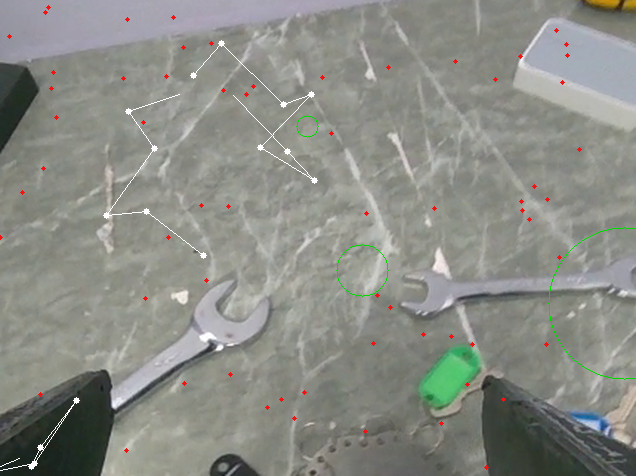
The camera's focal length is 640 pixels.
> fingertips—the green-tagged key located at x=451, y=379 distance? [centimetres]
26.1 cm
